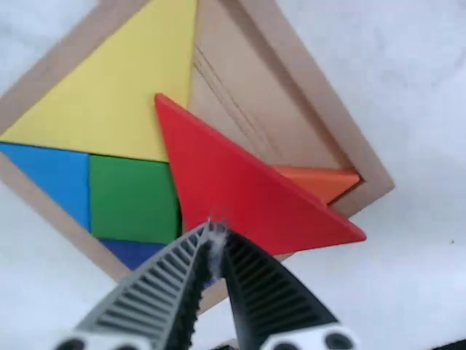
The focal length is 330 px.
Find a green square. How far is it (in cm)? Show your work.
Pixel: (131, 197)
Endpoints: (90, 199), (176, 199)
Span in pixels = 176 - 90 = 86 px
Actual span: about 3.5 cm
Distance = focal length * actual span / span in pixels = 330 * 3.5 / 86 = 13.4 cm
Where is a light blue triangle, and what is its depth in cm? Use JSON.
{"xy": [54, 175], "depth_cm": 13.0}
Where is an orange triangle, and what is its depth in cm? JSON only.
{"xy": [324, 182], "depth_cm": 13.1}
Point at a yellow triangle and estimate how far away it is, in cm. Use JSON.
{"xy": [116, 87], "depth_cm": 12.0}
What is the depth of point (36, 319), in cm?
16.3
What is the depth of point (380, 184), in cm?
13.5
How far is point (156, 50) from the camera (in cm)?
11.6
